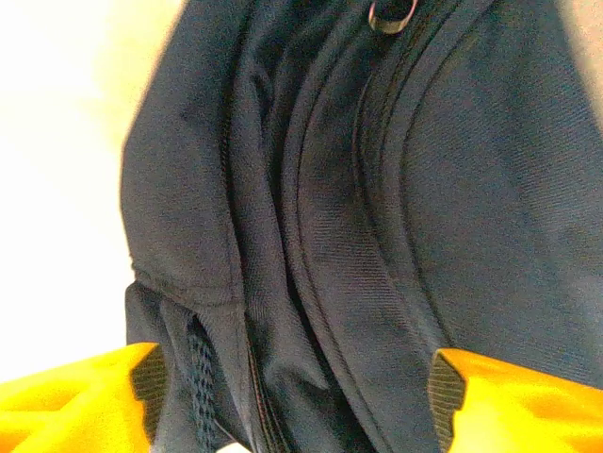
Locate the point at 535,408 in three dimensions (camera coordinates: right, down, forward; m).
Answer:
(0.047, 0.035, 0.072)

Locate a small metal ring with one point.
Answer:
(392, 17)

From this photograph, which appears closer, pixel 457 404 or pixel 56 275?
pixel 457 404

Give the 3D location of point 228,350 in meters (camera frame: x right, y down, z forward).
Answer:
(-0.025, 0.045, 0.137)

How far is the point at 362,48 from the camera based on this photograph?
0.13 m

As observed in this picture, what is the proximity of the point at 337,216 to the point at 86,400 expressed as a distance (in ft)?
0.34

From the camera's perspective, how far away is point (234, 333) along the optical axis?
137mm

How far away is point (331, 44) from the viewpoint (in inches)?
5.15

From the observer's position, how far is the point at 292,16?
5.04 inches

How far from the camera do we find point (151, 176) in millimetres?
129

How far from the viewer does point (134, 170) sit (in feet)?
0.43

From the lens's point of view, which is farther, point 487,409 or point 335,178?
point 335,178

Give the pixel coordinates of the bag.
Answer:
[377,189]

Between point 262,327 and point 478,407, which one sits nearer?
point 478,407

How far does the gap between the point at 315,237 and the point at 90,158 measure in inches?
3.49

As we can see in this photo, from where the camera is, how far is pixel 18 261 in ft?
0.46

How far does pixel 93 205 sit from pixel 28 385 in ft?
0.28

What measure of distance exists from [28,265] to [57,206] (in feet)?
0.09

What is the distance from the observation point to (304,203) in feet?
0.48
